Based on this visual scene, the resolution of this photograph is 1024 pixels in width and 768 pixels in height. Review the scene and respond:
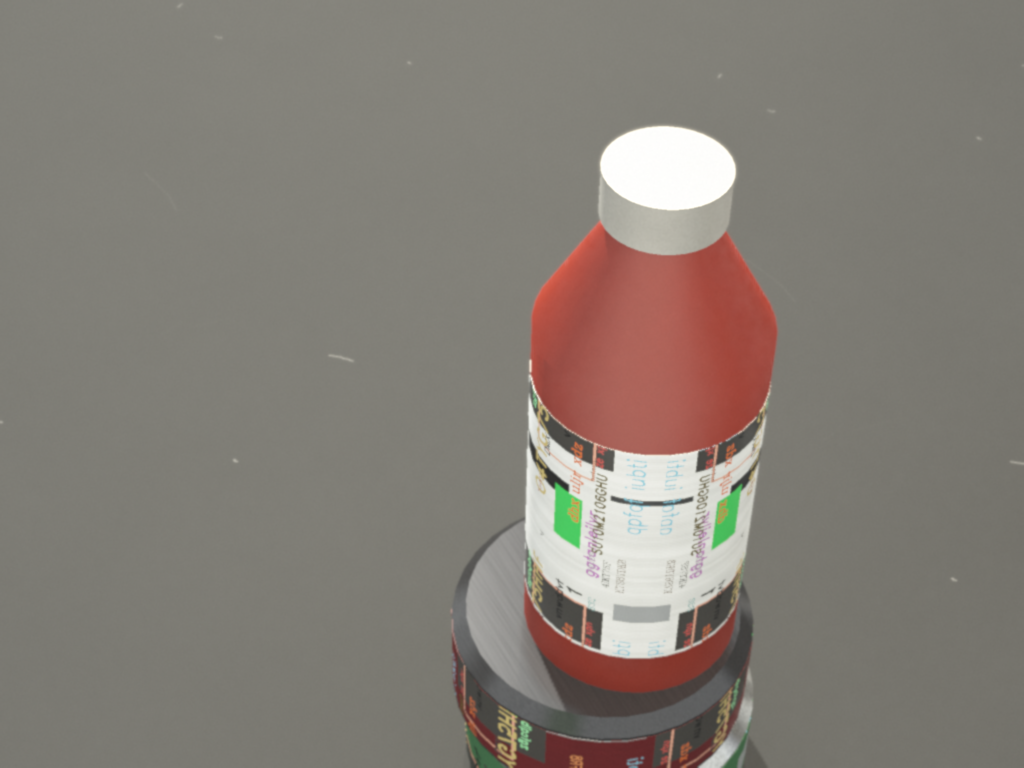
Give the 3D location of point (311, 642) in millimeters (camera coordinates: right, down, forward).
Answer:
(-64, 83, 610)

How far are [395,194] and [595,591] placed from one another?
32.6cm

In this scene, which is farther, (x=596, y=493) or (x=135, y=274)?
(x=135, y=274)

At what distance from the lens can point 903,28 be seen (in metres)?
0.868

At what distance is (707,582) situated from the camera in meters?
0.487

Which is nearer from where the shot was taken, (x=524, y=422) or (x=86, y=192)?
(x=524, y=422)

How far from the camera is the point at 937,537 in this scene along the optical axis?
2.120 ft

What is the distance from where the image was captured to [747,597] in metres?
0.540

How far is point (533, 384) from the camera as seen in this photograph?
1.521 ft

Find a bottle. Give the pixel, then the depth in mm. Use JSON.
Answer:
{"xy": [646, 423], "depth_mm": 440}

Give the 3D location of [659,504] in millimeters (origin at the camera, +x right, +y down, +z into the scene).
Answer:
(36, 29, 459)

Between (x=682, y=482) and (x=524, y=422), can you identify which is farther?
(x=524, y=422)

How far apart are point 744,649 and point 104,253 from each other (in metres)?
0.339

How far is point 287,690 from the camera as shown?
1.958 ft

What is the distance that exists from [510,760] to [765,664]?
0.376 ft

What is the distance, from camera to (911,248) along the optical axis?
0.756 metres

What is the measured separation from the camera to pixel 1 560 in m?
0.633

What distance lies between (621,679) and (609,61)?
1.329 ft
